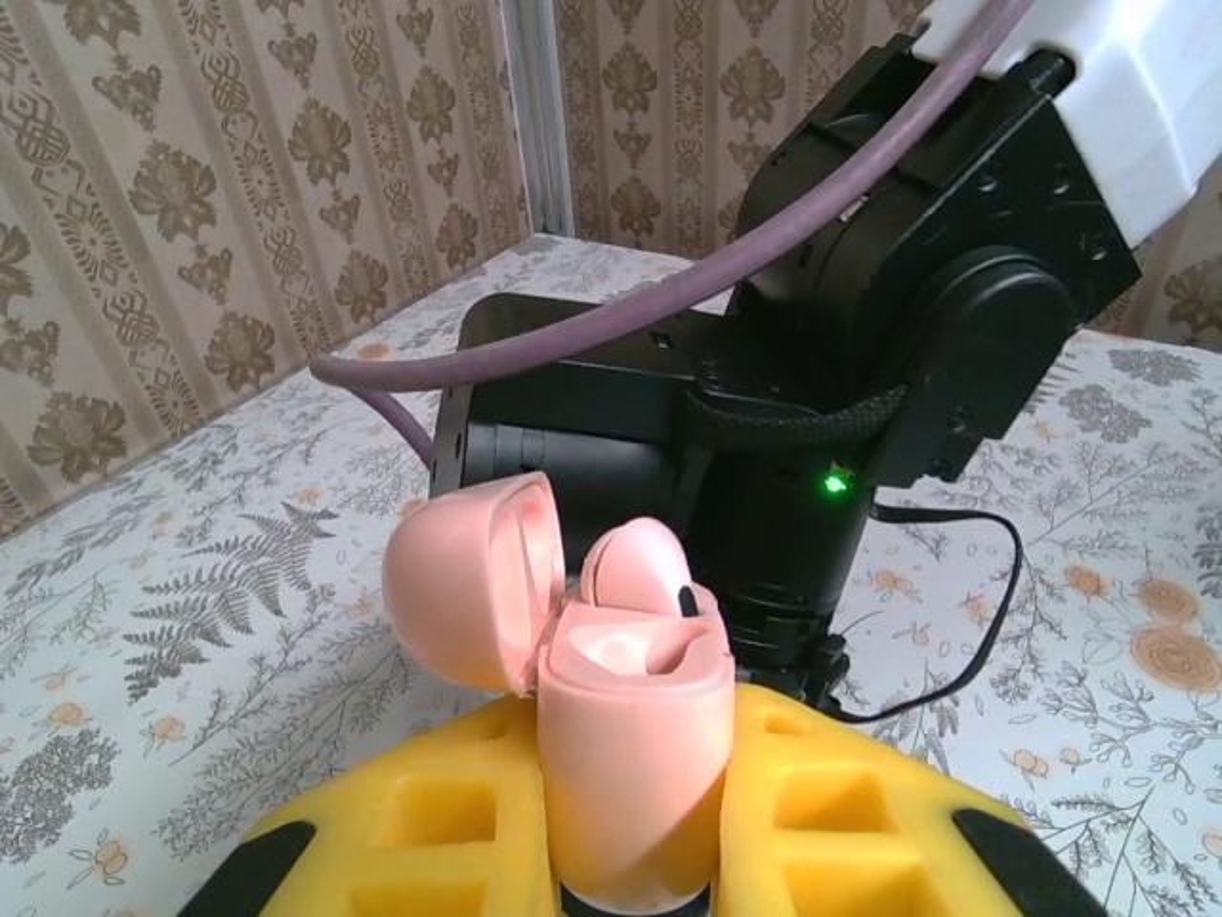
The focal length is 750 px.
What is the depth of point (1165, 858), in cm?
29.2
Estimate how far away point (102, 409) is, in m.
0.559
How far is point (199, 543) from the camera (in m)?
0.479
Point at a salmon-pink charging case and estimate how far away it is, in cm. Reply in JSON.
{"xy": [646, 793], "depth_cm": 6.7}
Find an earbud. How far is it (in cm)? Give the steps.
Position in the image: (634, 572)
Opposite edges: (587, 557), (687, 570)
Apparent size = √((687 − 587)² + (570 − 557)²) = 101 px
Physical size ≈ 1.3 cm
Distance = focal length × physical size ÷ apparent size = 750 × 1.3 ÷ 101 = 9.7 cm
